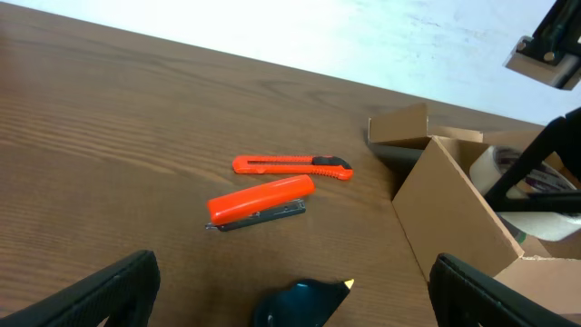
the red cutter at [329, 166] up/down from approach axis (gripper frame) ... down by 9.0 cm
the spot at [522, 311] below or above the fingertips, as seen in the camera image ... below
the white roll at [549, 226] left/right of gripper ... right
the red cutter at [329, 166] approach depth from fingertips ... 25.3 cm
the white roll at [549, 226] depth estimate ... 22.5 cm
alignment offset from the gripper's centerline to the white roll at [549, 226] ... right by 19.8 cm; down by 7.0 cm
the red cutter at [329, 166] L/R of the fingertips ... right
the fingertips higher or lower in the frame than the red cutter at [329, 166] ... lower
